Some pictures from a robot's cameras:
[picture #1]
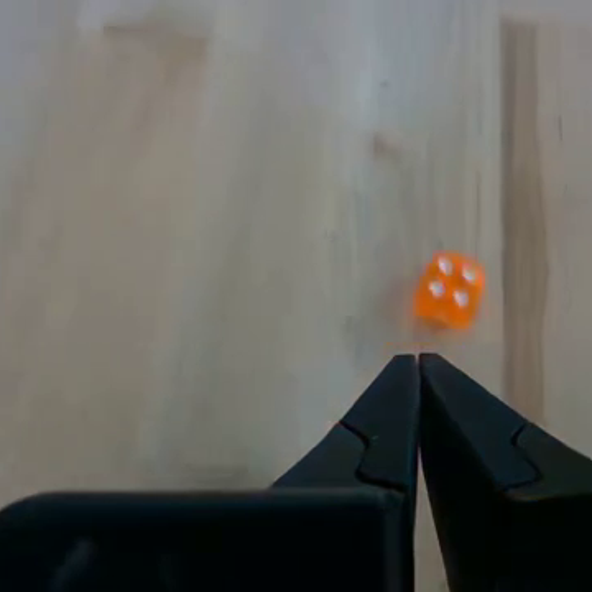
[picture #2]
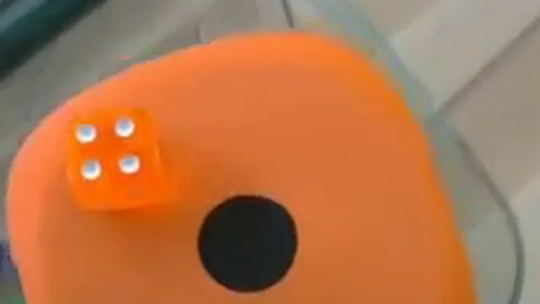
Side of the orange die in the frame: left.
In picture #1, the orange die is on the right.
